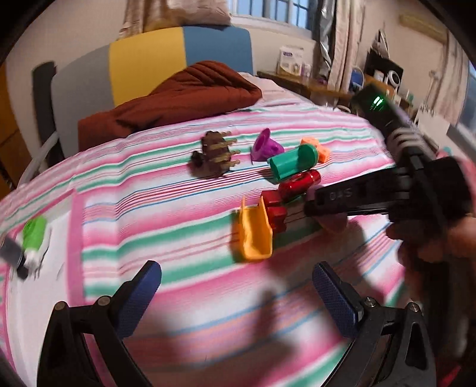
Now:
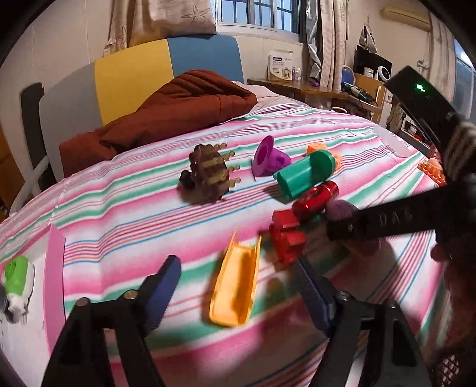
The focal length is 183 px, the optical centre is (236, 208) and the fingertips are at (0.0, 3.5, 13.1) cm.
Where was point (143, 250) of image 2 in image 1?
[157, 210]
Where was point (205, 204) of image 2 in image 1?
[210, 179]
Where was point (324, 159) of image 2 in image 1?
[309, 151]
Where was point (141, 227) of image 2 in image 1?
[156, 193]
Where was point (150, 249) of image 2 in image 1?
[164, 209]
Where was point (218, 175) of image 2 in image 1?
[222, 156]
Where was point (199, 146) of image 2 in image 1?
[208, 132]
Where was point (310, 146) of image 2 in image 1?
[303, 139]
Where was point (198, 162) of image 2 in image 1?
[207, 145]
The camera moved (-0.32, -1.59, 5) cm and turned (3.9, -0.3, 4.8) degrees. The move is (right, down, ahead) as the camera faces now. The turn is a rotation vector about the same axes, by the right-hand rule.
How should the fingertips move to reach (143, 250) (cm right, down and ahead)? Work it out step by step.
In image 1: (157, 210)
Lens distortion: too large to triangulate
Depth by eye ≈ 15.7 cm
Right of the camera ≈ -8.9 cm
Down from the camera ≈ 4.1 cm
Offset = (right, down, depth) - fingertips = (-8.9, 4.1, 15.7) - (0.0, 3.5, 13.1) = (-8.9, 0.6, 2.6) cm
Would the fingertips close on that exact spot? no
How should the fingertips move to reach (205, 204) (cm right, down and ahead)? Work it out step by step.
In image 1: (210, 179)
Lens distortion: too large to triangulate
Depth by eye ≈ 20.3 cm
Right of the camera = (x - centre x) · depth / focal length = (205 - 236) · 20.3 / 183 = -3.4 cm
Down from the camera = (y - centre y) · depth / focal length = (204 - 208) · 20.3 / 183 = -0.4 cm
Offset = (right, down, depth) - fingertips = (-3.4, -0.4, 20.3) - (0.0, 3.5, 13.1) = (-3.4, -3.9, 7.2) cm
Would the fingertips close on that exact spot? no
